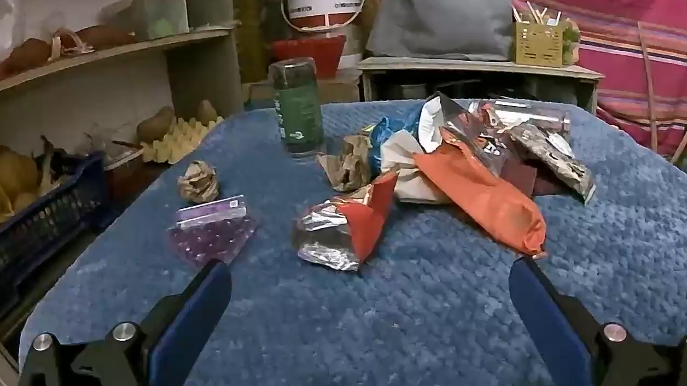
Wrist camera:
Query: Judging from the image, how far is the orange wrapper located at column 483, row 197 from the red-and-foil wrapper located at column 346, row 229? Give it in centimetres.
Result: About 12.2 cm apart.
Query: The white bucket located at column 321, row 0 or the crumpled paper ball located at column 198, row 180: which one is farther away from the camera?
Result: The white bucket is farther.
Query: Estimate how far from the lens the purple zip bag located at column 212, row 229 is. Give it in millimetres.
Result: I'd say 273 mm.
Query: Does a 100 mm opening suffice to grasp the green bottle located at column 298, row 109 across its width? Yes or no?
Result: Yes
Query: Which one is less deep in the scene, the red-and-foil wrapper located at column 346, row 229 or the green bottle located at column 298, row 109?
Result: The red-and-foil wrapper is nearer.
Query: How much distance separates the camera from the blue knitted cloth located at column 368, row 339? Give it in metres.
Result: 0.175 m, roughly.
